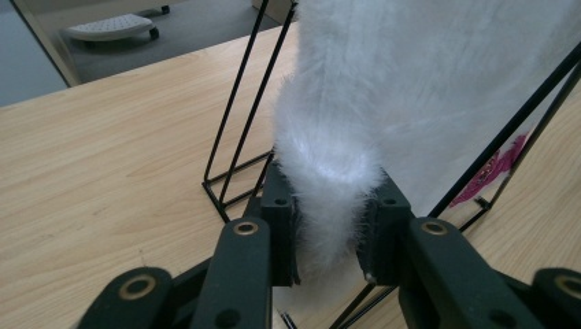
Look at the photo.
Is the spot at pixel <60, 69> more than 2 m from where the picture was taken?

No.

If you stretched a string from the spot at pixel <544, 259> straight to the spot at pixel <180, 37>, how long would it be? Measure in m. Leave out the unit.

1.811

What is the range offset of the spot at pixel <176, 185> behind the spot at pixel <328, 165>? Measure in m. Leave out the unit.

0.185

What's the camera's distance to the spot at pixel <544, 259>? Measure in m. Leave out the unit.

0.222

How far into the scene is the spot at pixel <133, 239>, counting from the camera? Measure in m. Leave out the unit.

0.230

